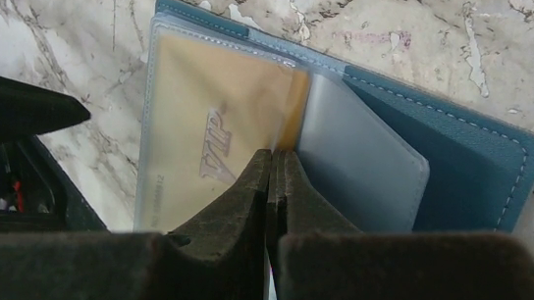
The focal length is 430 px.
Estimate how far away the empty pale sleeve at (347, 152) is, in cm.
13.5
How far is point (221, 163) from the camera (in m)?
0.154
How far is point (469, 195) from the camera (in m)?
0.111
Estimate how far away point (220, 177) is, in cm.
15.6
